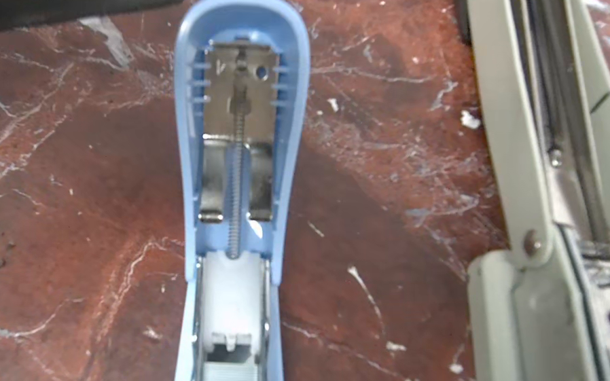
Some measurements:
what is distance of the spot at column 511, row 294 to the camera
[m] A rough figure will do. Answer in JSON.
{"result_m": 0.12}

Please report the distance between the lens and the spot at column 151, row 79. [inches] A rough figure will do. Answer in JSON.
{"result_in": 6}

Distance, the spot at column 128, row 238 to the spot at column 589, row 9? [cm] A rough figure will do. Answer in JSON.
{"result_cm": 18}

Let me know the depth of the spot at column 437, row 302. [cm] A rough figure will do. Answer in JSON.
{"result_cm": 13}

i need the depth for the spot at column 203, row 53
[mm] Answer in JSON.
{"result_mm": 94}

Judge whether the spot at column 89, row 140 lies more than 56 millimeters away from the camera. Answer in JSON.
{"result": true}

